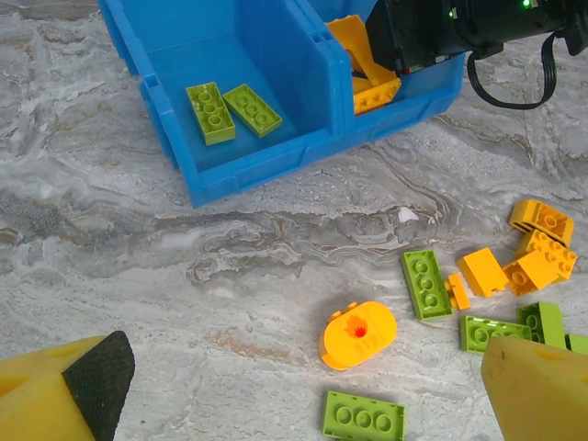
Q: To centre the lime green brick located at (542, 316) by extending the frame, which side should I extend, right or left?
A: Right
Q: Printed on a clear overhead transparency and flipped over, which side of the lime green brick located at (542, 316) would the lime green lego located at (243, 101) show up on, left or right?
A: Right
